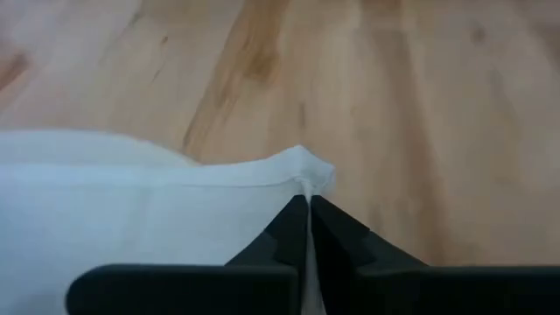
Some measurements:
Along the camera's viewing axis, the cloth @ (104,201) is 13.9 cm out.
The distance between the lens and the surface at (58,45) is 22.7 cm.
Of the surface at (340,83) and the surface at (286,154), the more remote from the camera is the surface at (340,83).
